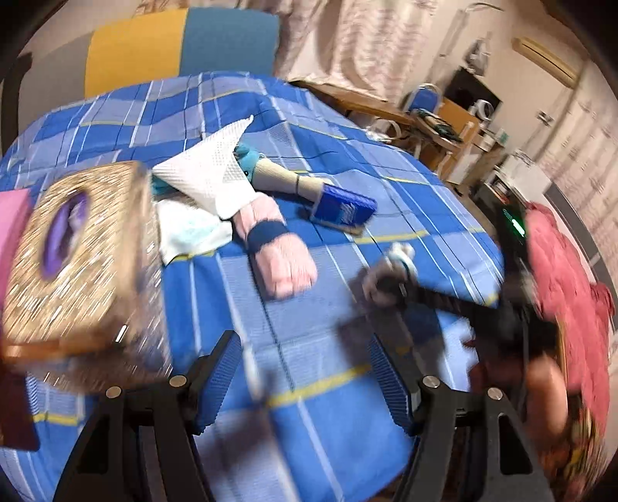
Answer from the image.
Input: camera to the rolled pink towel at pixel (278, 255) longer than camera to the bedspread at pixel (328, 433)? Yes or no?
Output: Yes
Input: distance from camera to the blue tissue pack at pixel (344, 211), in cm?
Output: 28.7
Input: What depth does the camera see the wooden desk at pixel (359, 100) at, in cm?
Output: 83.0
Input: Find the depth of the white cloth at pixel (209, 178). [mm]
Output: 218
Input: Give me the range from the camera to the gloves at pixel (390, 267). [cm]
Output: 22.4
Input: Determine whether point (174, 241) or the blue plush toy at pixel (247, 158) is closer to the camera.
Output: point (174, 241)
